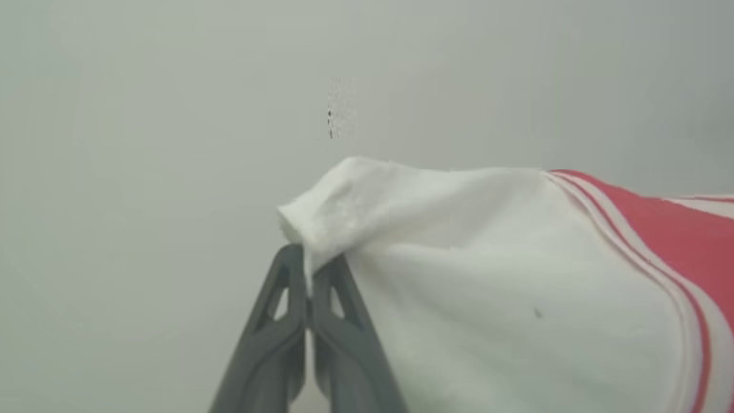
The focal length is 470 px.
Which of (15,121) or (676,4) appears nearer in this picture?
(15,121)

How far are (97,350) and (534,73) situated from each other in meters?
0.698

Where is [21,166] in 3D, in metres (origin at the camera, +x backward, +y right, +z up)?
(-0.511, -0.409, 0.048)

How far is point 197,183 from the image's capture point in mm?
568

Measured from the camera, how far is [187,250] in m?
0.569

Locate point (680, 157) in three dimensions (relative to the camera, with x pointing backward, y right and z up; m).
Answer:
(-0.763, 0.491, 0.077)

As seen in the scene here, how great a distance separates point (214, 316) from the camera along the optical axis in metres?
0.582

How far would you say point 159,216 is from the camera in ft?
1.829

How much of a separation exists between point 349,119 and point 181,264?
287mm

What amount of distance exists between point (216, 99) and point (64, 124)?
0.182 metres

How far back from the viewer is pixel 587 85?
709mm

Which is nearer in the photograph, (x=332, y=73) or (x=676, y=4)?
(x=332, y=73)

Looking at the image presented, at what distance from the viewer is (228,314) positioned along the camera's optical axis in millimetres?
587

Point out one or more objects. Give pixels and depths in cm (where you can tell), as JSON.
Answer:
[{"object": "garment", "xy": [509, 323]}, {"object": "pale wall", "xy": [2, 134], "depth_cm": 50.4}]

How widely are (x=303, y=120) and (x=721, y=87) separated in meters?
0.675

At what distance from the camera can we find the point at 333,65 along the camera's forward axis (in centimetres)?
60.7

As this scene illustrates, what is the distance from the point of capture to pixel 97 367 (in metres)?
0.546

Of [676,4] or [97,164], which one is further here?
[676,4]
